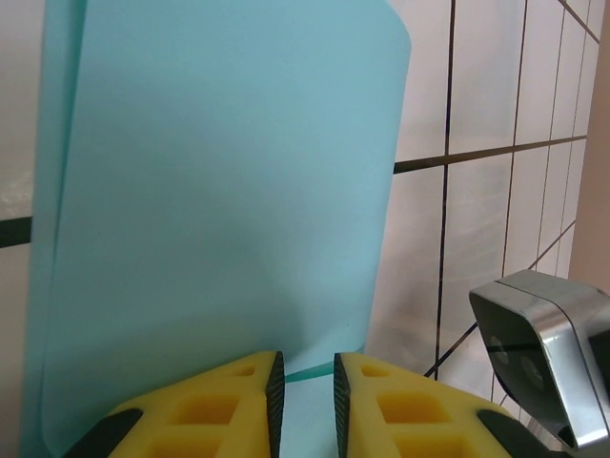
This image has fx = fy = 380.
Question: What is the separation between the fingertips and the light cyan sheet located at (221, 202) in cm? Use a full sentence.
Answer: The distance from the fingertips to the light cyan sheet located at (221, 202) is 4.6 cm.

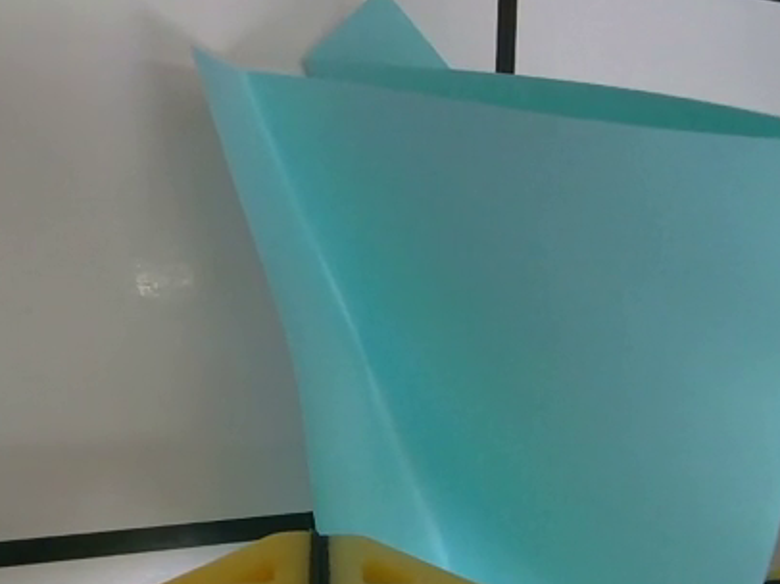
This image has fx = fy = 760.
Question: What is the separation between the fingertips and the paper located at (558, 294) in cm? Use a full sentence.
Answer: The distance from the fingertips to the paper is 7.1 cm.

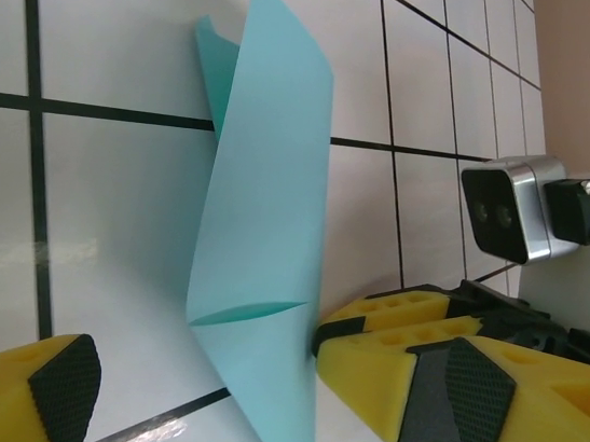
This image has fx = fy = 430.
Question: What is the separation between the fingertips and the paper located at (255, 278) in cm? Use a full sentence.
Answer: The distance from the fingertips to the paper located at (255, 278) is 5.9 cm.

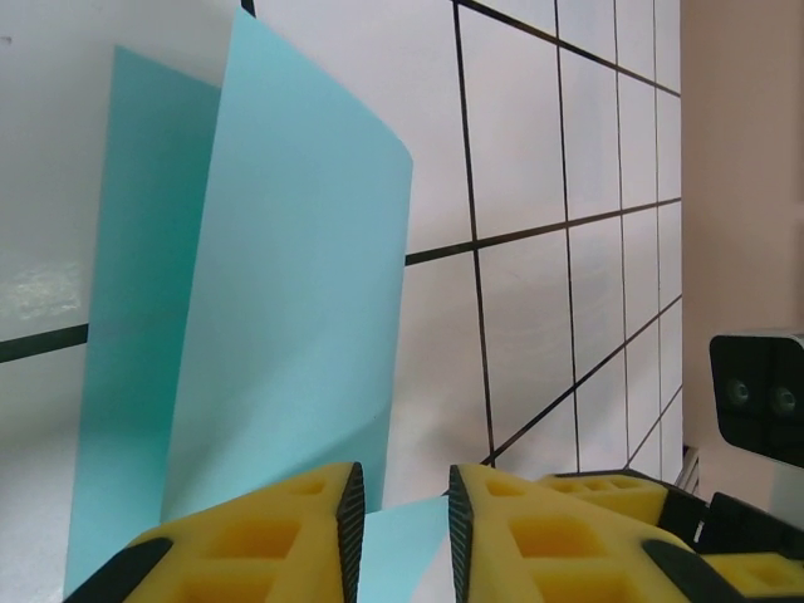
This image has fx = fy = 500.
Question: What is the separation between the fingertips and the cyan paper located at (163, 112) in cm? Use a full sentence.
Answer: The distance from the fingertips to the cyan paper located at (163, 112) is 9.9 cm.

